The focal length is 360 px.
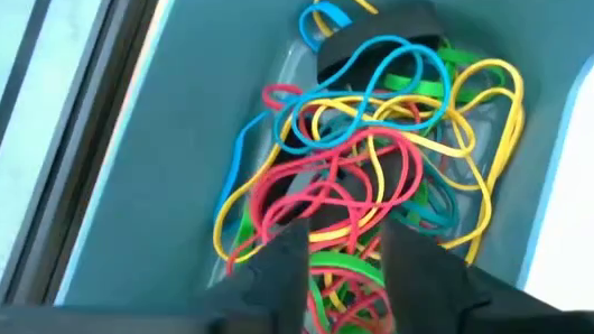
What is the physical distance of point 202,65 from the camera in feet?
0.483

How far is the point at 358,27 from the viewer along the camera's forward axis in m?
0.170

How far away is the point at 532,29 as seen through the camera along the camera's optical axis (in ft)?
0.456

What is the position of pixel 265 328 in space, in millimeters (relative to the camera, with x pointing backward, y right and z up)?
(-43, -4, -19)

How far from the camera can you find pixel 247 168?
0.618 feet

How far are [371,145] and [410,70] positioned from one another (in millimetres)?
46

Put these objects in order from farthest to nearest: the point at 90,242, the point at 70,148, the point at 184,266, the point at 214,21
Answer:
the point at 70,148
the point at 184,266
the point at 214,21
the point at 90,242

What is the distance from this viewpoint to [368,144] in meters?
0.152

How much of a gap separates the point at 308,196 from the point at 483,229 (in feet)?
0.254

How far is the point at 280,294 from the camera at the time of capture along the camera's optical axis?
0.204 ft

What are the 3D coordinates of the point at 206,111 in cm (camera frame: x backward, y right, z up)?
(-15.7, -3.8, 2.4)

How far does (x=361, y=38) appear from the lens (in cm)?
16.8

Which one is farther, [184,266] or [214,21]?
[184,266]

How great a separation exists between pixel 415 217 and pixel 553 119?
0.064 metres

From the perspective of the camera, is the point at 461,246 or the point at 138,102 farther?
the point at 461,246

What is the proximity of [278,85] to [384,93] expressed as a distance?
0.056 meters

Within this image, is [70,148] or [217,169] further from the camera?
[70,148]

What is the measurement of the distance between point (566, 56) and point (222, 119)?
0.139 metres

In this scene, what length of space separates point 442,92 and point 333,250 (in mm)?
85

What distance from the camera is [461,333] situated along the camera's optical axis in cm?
6.2

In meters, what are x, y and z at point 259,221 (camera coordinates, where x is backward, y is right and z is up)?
(-0.164, -0.017, -0.024)

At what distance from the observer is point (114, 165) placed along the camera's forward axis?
124mm

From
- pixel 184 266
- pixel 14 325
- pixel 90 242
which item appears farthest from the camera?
pixel 184 266
